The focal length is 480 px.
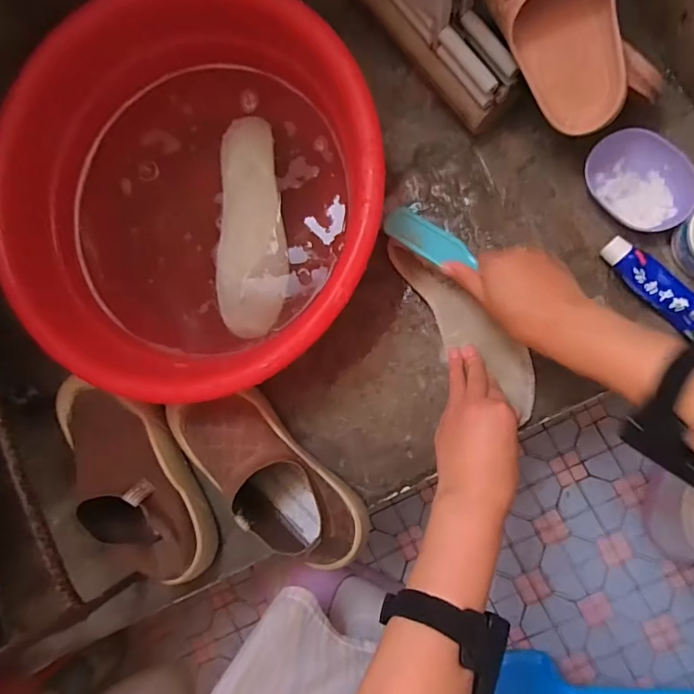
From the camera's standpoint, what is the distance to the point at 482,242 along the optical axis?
516 millimetres

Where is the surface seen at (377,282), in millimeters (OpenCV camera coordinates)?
(35, -72, 537)

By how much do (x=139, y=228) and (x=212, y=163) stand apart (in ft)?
0.355

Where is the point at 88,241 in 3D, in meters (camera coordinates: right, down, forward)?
(-0.291, -0.119, 0.548)

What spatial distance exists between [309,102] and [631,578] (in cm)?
71.4

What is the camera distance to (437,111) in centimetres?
53.2

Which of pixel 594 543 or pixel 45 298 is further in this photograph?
pixel 594 543

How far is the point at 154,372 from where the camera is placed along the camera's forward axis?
49.5 cm

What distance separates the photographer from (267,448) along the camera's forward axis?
474 millimetres

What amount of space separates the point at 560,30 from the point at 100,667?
37.47 inches

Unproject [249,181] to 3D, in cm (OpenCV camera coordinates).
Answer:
(-10.5, -17.9, 52.2)

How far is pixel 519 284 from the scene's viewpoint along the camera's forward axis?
0.418m

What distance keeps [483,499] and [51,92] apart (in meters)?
0.575

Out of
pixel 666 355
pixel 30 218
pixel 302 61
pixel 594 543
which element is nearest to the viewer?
pixel 666 355

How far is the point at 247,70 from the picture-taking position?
51.8 centimetres

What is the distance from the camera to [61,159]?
1.715 feet

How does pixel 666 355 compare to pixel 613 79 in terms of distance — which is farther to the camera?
pixel 613 79

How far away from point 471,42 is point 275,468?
1.575ft

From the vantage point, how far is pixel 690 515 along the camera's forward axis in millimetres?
513

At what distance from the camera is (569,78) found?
427 mm

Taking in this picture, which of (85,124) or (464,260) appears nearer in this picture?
(464,260)

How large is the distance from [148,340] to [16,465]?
0.591 feet

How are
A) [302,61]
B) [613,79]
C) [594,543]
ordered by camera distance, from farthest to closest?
[594,543]
[302,61]
[613,79]
